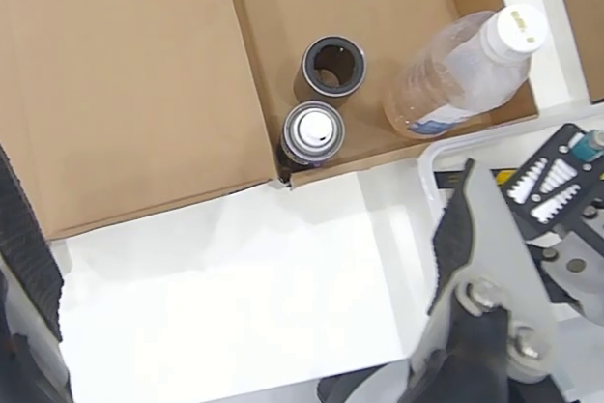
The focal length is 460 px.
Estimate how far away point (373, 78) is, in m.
0.436
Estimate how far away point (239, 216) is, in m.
0.423
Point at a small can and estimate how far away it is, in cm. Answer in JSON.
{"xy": [314, 129], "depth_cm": 32.7}
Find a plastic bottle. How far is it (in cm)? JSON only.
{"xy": [477, 62], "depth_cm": 27.8}
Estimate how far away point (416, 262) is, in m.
0.417
